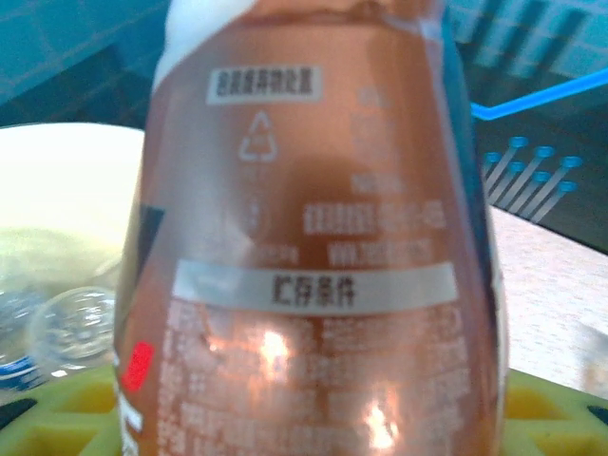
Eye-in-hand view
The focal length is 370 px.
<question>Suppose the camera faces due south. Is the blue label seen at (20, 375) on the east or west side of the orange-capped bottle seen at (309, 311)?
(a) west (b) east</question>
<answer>b</answer>
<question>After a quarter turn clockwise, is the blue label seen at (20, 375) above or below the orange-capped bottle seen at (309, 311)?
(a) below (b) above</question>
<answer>b</answer>
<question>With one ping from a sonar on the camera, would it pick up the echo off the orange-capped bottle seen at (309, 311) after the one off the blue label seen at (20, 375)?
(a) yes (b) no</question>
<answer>b</answer>
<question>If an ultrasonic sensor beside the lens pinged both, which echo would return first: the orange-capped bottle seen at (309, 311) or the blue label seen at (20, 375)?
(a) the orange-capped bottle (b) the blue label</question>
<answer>a</answer>
